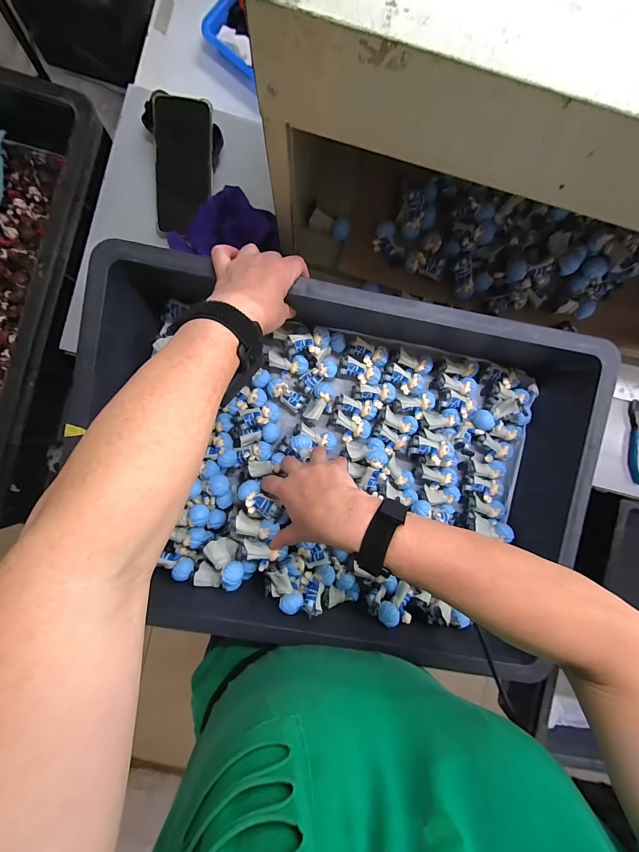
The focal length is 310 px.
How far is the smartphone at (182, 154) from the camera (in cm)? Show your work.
Edges: (180, 96), (180, 233)
Physical size across the line of sight ~ 18.8 cm
Apparent size = 233 - 96 = 137 px
Depth = focal length * physical size / apparent size = 310 * 18.8 / 137 = 42.5 cm
